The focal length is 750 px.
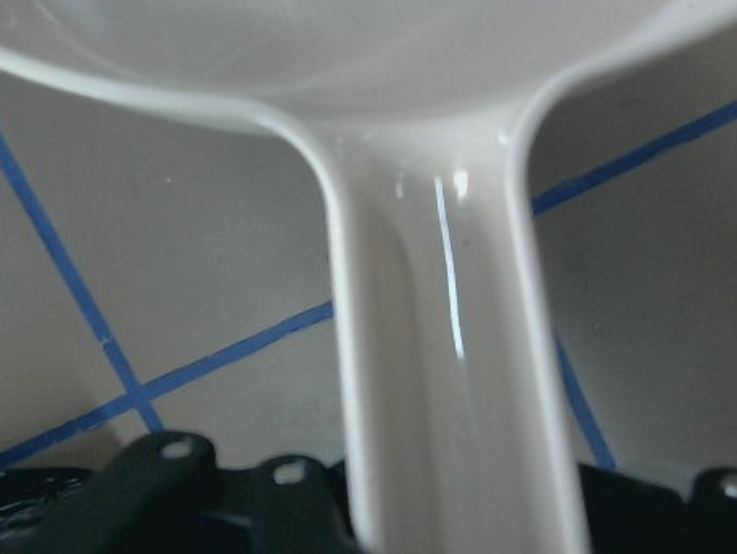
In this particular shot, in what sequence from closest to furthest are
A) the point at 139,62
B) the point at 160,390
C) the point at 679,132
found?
1. the point at 139,62
2. the point at 679,132
3. the point at 160,390

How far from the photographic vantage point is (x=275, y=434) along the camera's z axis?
0.466 meters

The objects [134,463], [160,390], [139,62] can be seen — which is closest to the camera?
[134,463]

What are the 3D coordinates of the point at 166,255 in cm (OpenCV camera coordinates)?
(-11.9, -1.3, 44.9)

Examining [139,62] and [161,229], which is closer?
[139,62]

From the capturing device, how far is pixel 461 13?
197mm

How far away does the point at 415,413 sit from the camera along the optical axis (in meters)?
0.119

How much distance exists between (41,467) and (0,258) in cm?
12.8

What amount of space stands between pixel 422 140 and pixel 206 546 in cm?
7.4

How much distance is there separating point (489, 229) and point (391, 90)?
3.17 inches

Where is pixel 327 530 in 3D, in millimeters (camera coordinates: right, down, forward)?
(-5, 31, 95)

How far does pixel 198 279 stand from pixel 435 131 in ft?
1.123

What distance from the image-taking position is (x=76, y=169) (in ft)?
1.439

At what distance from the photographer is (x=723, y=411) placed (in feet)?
1.541

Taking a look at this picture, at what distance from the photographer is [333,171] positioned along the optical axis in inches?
4.89

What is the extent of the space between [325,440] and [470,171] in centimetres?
35.8

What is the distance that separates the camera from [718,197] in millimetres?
440

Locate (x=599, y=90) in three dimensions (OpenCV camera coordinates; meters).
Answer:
(0.133, -0.107, 0.424)

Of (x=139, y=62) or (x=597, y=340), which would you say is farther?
(x=597, y=340)

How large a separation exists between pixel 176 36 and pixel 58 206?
0.277m

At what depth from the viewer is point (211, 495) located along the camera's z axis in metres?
0.113

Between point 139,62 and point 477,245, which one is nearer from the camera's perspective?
point 477,245

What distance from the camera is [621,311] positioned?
0.456 m
